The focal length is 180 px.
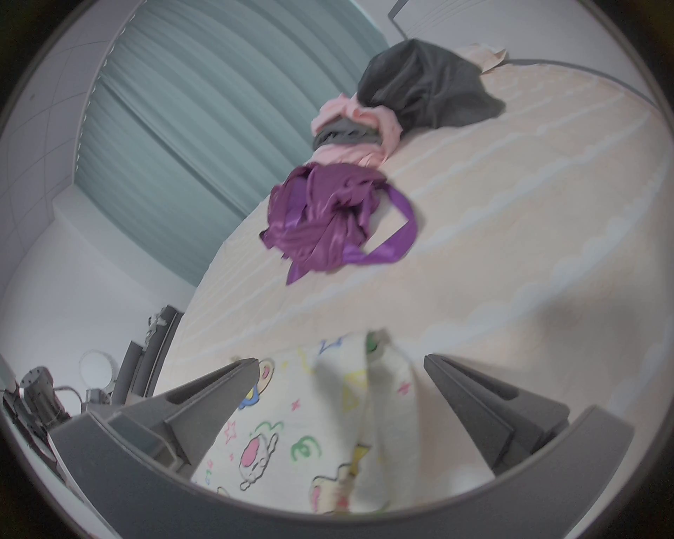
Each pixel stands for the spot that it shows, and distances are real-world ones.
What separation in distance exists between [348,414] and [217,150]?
1744mm

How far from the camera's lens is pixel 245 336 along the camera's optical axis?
24.2 centimetres

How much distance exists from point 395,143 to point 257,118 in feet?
4.274

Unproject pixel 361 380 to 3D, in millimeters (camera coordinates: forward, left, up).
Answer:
(84, -13, -56)

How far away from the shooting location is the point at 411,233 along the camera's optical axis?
14.5 centimetres

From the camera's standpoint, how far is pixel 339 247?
0.586 ft

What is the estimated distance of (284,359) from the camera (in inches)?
5.08

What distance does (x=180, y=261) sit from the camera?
187.2 centimetres

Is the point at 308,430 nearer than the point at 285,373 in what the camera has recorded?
Yes

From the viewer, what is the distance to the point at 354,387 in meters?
0.083

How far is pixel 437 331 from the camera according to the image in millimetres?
97

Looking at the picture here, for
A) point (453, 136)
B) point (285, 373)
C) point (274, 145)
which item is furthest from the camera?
point (274, 145)

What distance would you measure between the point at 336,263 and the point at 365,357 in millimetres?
107

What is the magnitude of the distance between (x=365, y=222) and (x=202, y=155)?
171.2 centimetres

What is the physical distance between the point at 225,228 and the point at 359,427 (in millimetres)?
1975

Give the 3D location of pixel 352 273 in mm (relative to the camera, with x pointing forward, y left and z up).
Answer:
(175, -16, -3)

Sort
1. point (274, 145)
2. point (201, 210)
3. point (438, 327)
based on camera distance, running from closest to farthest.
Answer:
point (438, 327) < point (274, 145) < point (201, 210)

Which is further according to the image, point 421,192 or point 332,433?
point 421,192

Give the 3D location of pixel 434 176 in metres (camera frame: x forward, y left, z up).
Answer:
(0.178, -0.112, 0.107)

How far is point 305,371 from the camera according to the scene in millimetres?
109

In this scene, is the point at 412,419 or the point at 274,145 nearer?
the point at 412,419

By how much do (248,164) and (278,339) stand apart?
5.021 feet

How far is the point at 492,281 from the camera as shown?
89 millimetres
